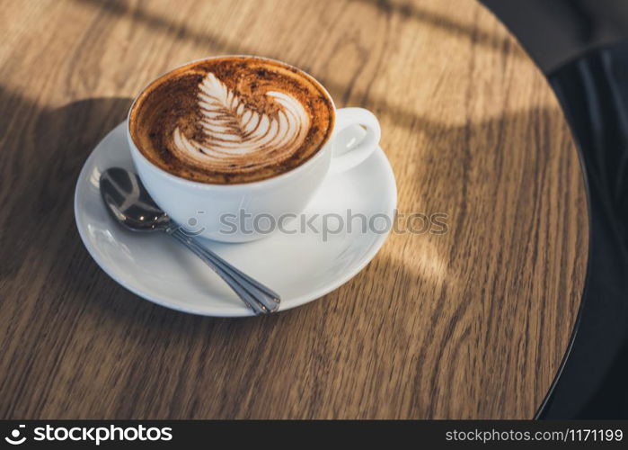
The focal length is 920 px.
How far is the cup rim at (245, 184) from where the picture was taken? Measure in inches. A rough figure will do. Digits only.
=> 16
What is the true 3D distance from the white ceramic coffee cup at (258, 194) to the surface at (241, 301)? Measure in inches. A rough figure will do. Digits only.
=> 2
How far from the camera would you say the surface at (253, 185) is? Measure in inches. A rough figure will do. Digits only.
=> 16
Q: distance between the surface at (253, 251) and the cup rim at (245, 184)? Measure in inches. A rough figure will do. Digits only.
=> 2
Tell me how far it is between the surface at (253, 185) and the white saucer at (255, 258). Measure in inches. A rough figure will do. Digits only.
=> 2
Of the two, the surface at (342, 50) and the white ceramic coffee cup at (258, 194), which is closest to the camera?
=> white ceramic coffee cup at (258, 194)
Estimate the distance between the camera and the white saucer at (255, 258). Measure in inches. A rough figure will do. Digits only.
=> 17
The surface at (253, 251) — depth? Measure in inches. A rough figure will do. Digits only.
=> 18
